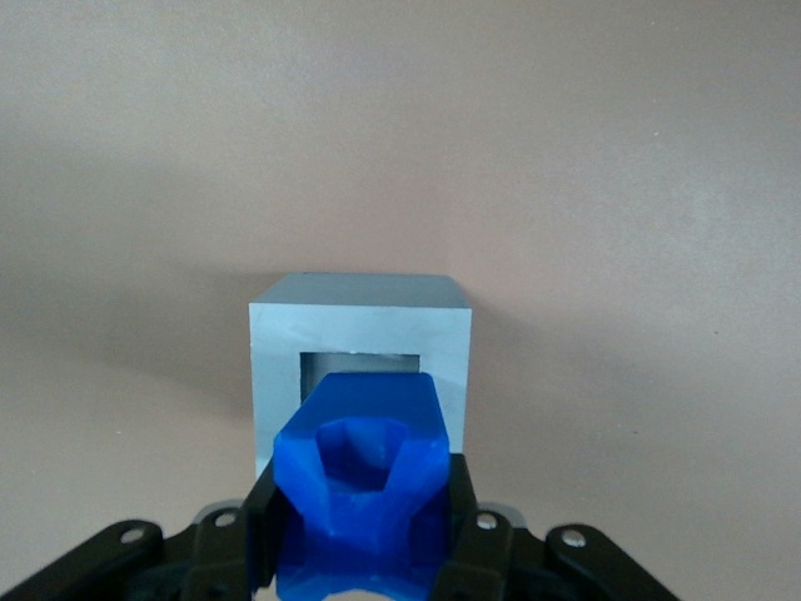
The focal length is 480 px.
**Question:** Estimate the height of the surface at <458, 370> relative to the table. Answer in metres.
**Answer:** It's 0.078 m up.

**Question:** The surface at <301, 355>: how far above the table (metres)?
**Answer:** Its height is 0.077 m.

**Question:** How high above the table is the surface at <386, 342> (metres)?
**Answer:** Its height is 0.077 m.

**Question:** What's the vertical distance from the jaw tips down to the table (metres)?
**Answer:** The drop is 0.128 m.

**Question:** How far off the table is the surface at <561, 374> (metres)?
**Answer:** Its height is 0.000 m.

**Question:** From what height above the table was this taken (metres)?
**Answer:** The camera is at 0.268 m.

